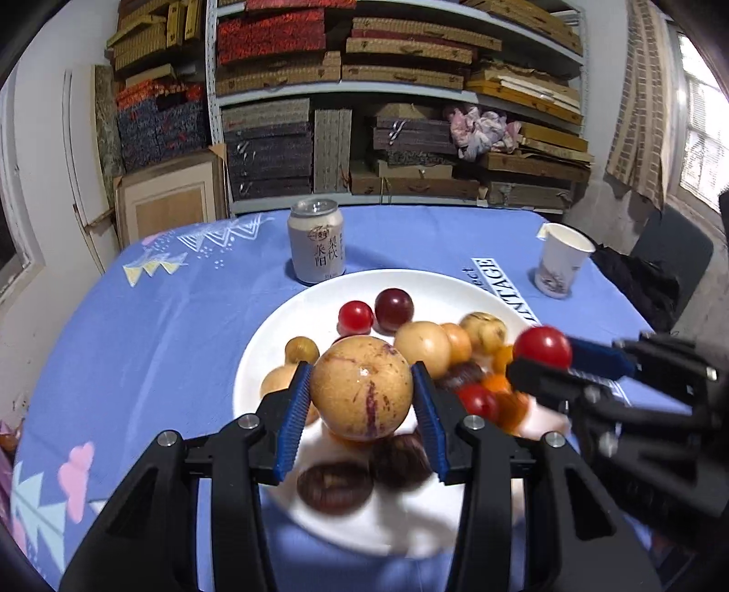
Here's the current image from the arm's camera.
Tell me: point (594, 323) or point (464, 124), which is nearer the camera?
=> Point (594, 323), by the look of it.
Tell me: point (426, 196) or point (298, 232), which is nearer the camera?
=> Point (298, 232), by the look of it.
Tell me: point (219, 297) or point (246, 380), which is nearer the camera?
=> Point (246, 380), by the look of it.
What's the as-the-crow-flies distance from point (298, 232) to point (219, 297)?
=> Around 12.7 cm.
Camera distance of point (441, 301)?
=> Point (441, 301) sits about 28.1 cm away.
